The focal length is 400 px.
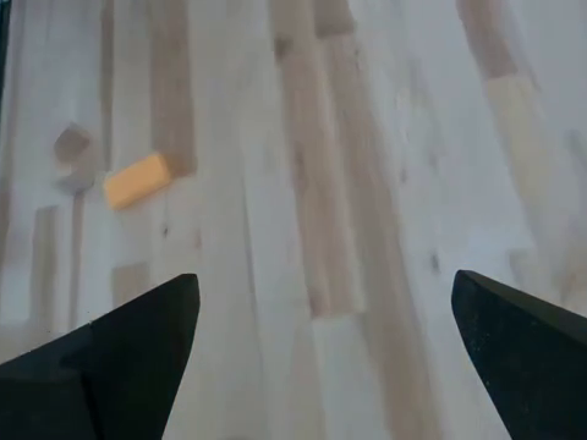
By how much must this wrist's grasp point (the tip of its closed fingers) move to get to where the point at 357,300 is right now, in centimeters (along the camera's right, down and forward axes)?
(4.1, 4.4, 20.2)

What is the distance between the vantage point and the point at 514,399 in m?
0.081

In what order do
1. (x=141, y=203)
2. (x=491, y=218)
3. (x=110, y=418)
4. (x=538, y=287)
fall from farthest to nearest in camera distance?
1. (x=141, y=203)
2. (x=491, y=218)
3. (x=538, y=287)
4. (x=110, y=418)

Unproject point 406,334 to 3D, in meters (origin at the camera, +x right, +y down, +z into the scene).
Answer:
(0.085, 0.086, 0.297)

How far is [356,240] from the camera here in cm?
32.5

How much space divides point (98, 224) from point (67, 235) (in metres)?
0.034

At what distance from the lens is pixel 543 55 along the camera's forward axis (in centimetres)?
33.8

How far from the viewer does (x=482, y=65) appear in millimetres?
347

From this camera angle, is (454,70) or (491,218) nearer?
(491,218)

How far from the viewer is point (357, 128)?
13.89 inches

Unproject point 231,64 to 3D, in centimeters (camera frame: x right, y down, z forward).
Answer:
(-6.3, -15.7, 39.9)

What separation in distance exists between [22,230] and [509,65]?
48.3cm

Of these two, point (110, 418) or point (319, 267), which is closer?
point (110, 418)

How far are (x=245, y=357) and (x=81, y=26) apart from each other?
0.422 m

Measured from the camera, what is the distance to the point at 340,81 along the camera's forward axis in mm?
370

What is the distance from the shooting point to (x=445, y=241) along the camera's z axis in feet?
1.021

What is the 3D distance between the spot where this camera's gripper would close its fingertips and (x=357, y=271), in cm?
21.4

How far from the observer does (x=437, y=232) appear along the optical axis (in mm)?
314

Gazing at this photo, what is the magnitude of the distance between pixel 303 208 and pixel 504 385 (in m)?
0.263

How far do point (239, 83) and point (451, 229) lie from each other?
0.241m

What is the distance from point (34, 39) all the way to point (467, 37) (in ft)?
1.578

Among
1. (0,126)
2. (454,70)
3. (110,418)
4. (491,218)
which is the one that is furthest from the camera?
(0,126)

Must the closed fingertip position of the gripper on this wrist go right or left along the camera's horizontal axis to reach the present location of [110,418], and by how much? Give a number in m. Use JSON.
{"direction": "left", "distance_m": 0.040}

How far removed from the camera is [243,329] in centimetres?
32.2

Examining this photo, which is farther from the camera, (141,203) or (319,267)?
(141,203)

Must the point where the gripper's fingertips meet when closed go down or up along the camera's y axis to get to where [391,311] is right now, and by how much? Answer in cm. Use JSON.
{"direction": "down", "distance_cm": 5.1}

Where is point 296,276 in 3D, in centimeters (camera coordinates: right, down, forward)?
(0.2, 4.7, 32.6)
